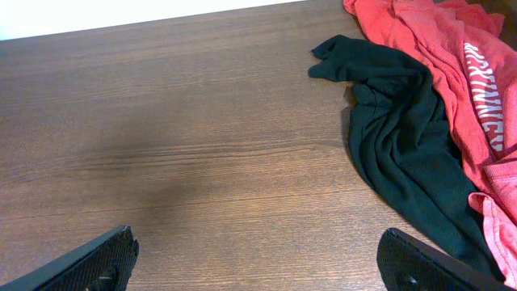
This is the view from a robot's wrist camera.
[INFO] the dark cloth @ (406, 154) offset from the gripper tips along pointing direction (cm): 26.4
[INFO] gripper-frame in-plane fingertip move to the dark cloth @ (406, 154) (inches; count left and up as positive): (-8.4, -3.8)
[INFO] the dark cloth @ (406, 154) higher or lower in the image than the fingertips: higher
